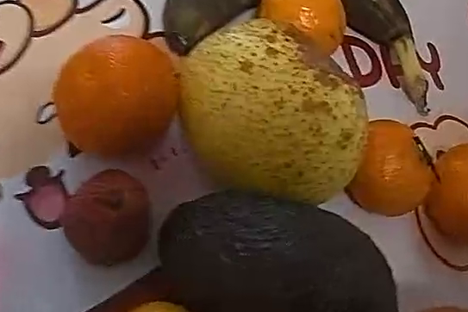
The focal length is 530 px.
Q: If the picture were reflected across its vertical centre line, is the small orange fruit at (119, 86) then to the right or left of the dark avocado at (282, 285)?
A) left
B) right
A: B
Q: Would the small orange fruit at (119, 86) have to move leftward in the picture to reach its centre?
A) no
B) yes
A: A
